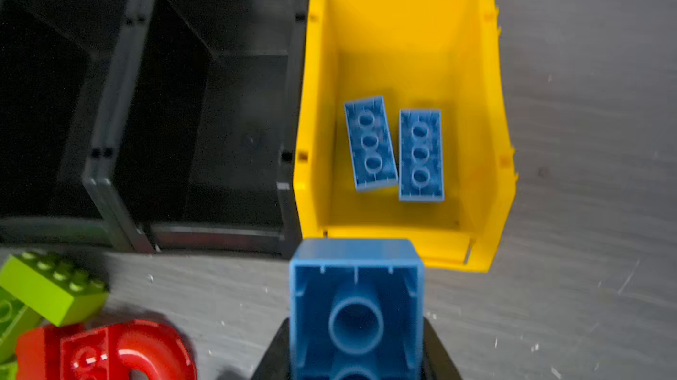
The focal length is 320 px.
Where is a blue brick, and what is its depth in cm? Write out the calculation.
Position in the image: (354, 291)
Edge pixels: (289, 335), (422, 336)
Size in pixels = √((422 − 289)² + (336 − 335)²) = 133 px
True size ≈ 3.1 cm
Distance = focal length × true size / size in pixels = 320 × 3.1 / 133 = 7.5 cm
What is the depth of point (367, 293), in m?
0.078
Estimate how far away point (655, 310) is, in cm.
22.2
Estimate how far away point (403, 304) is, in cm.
8.2
